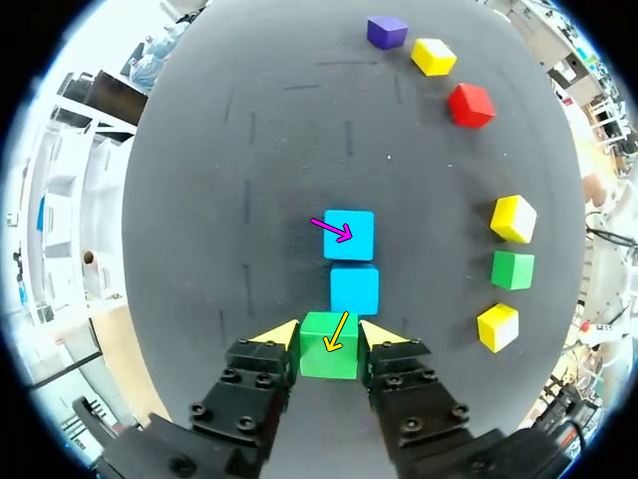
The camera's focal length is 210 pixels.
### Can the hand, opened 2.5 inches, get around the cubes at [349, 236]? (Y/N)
Y

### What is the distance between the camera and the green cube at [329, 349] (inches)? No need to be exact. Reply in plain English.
The green cube at [329, 349] sits 4 inches from the camera.

